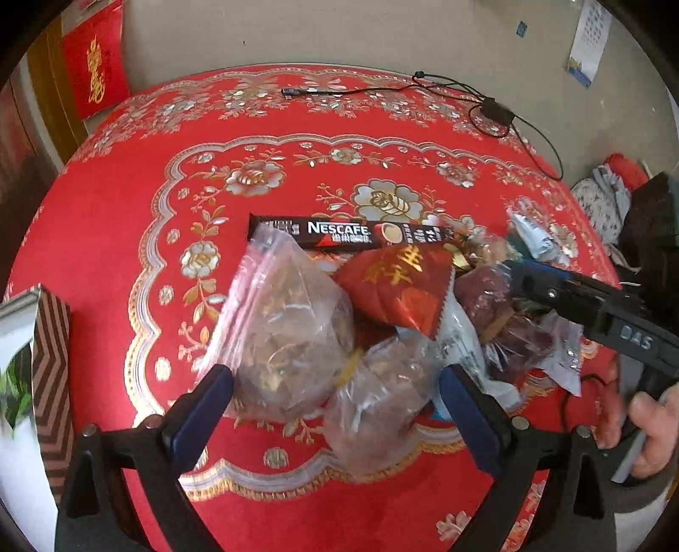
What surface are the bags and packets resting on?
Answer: They are resting on a table covered with a red floral cloth.
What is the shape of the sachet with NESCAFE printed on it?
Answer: Long and narrow
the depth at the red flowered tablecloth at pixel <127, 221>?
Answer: From the lens, the red flowered tablecloth at pixel <127, 221> is about 15.2 cm away.
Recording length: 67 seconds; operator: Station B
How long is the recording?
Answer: The recording is 67 seconds long.
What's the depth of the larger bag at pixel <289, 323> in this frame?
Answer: The larger bag at pixel <289, 323> is at a depth of 10.1 cm.
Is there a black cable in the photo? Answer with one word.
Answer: Yes
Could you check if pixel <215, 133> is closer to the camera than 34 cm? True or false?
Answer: True.
